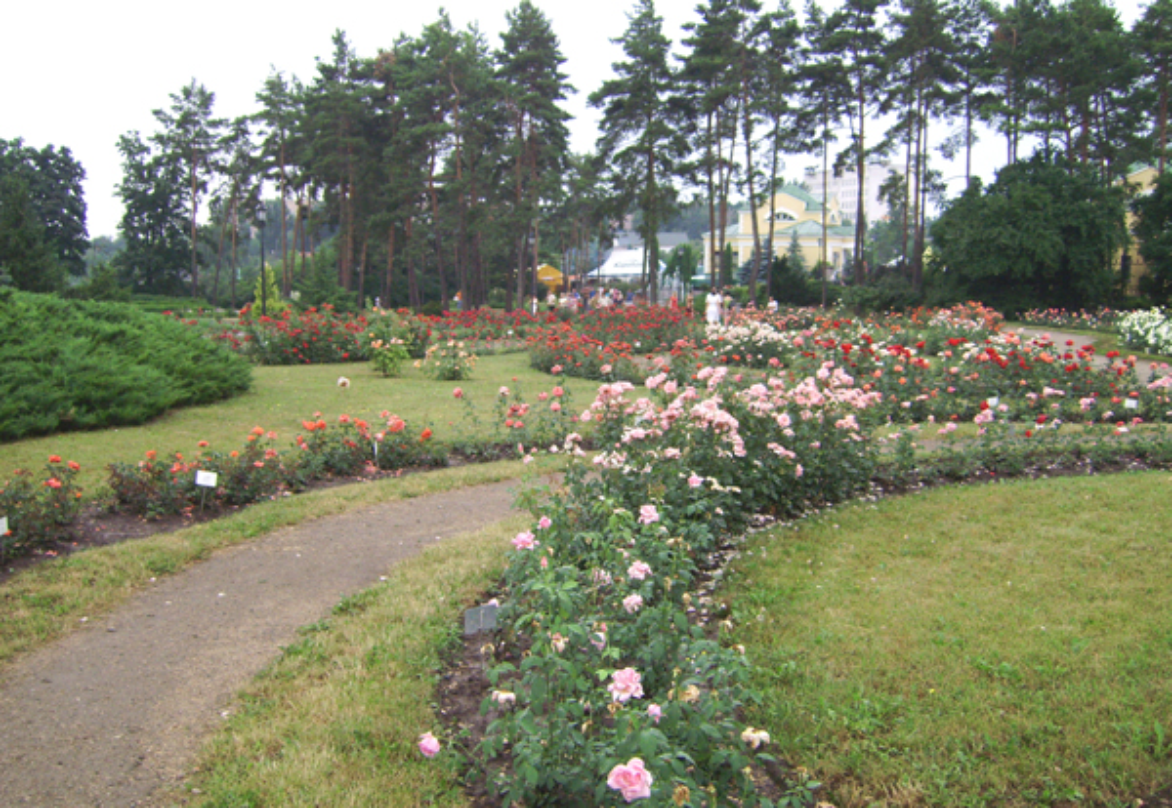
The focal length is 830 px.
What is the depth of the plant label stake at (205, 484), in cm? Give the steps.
Opposite edges: (205, 469), (203, 511)
Physical size ≈ 27.6 cm
Size in the image = √((205 - 203)² + (511 - 469)²) = 42 px
Distance = focal length · physical size / size in the image = 830 · 27.6 / 42 = 545.4 cm
